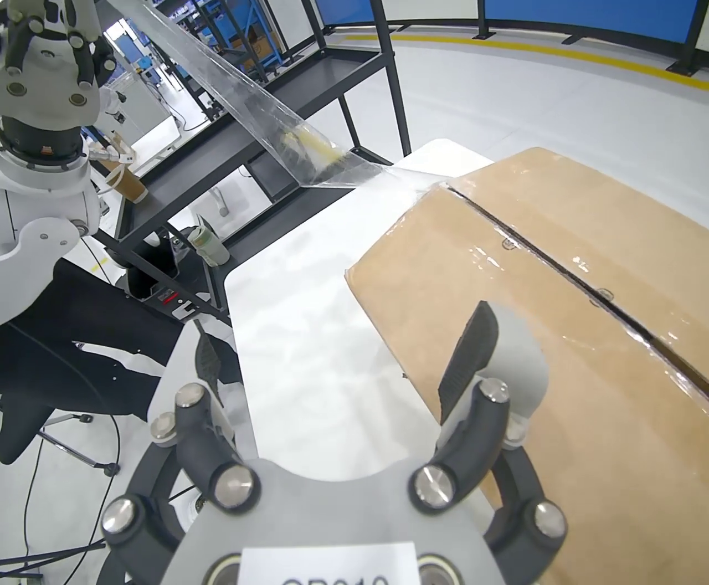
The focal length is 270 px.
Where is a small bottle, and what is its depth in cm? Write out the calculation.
Location: (207, 246)
Edge pixels: (193, 229), (223, 264)
Span in pixels = √((223 - 193)² + (264 - 229)²) = 46 px
Actual span ≈ 14.2 cm
Distance = focal length · actual span / span in pixels = 270 · 14.2 / 46 = 83.3 cm
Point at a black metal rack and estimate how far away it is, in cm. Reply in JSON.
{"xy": [310, 94], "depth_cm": 63.1}
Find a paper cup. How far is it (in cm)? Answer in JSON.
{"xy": [130, 185], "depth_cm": 64.3}
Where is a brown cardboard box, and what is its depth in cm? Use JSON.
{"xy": [554, 250], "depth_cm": 19.5}
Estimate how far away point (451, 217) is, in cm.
24.2
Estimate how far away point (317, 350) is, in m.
0.416
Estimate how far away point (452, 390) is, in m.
0.095
